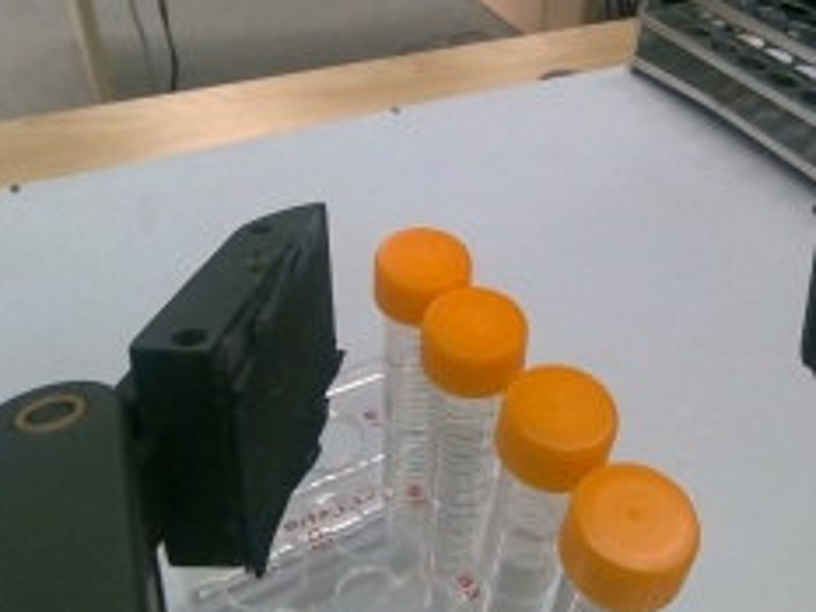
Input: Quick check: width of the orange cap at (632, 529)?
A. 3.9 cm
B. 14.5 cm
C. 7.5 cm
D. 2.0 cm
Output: D.
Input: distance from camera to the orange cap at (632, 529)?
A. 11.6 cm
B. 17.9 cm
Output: A.
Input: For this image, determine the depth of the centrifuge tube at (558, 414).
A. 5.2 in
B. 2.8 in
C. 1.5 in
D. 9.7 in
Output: A.
